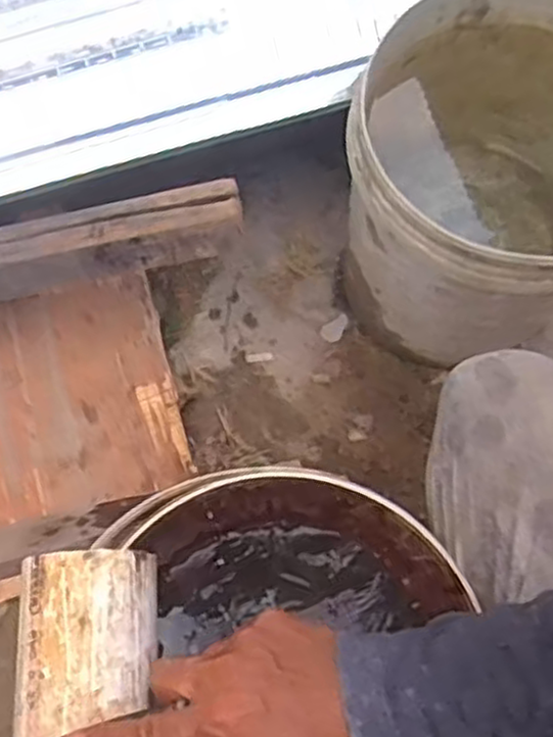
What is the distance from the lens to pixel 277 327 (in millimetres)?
1029

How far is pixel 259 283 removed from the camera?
41.02 inches

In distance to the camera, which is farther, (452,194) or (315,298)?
(315,298)

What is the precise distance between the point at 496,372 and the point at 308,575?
25.2 centimetres

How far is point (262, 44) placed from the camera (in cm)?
82.4

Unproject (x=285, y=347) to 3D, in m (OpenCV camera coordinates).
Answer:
(0.011, -0.028, 1.022)

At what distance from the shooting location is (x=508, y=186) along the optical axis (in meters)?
0.951

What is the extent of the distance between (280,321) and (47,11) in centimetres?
45.9

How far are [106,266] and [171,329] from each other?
0.211 meters

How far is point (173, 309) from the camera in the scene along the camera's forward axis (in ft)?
3.383

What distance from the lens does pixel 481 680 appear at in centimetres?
41.5

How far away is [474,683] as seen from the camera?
1.360 ft

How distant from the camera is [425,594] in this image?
660 millimetres

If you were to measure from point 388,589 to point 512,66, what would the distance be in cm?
58.4

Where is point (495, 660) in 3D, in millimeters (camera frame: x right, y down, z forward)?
(116, 156, 420)

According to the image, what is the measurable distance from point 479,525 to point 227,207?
405mm

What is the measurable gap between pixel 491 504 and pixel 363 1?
61.9 centimetres

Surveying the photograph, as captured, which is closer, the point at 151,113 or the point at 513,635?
the point at 513,635

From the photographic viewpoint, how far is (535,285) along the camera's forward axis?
699 mm

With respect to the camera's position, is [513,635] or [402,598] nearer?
[513,635]

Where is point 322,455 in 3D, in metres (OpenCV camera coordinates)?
(0.057, 0.109, 0.975)

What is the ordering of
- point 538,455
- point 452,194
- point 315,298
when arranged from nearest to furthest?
1. point 538,455
2. point 452,194
3. point 315,298

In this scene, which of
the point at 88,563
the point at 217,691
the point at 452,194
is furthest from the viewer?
the point at 452,194
